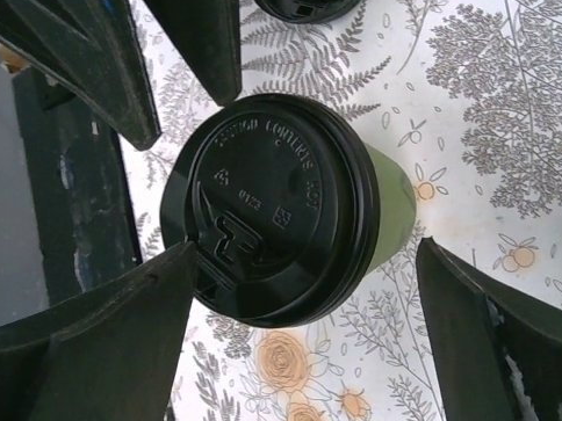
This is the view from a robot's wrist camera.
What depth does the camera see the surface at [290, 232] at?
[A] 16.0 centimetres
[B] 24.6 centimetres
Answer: [A]
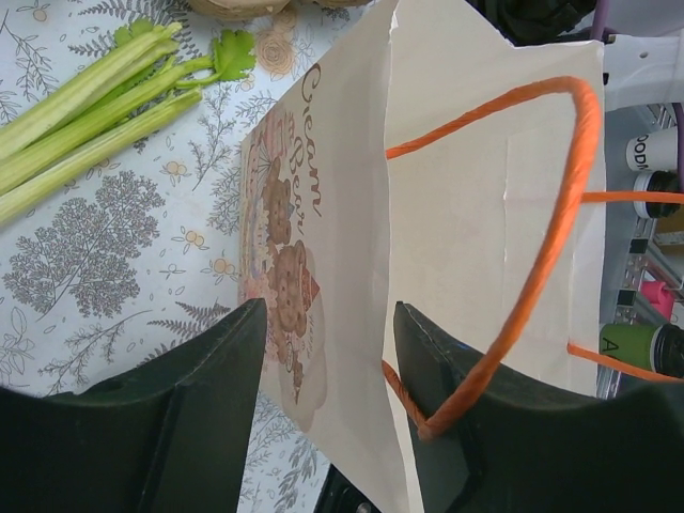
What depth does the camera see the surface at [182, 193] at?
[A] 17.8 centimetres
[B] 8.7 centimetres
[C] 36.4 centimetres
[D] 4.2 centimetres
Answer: [C]
